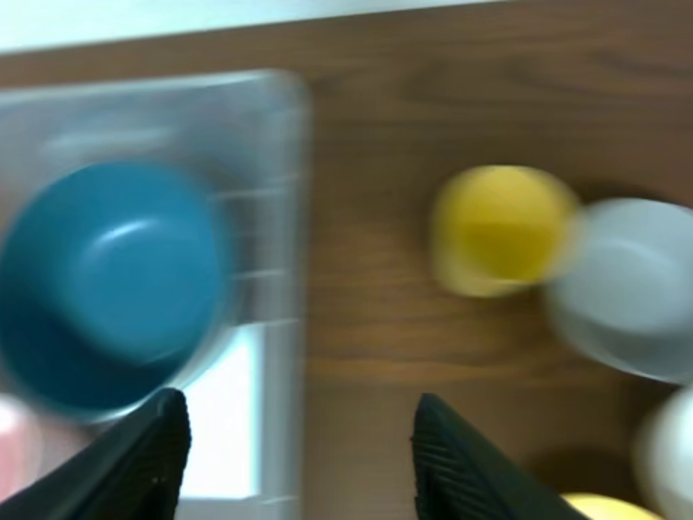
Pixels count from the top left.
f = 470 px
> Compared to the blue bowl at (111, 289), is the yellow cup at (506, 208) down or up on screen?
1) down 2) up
2
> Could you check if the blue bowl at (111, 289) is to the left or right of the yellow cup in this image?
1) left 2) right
1
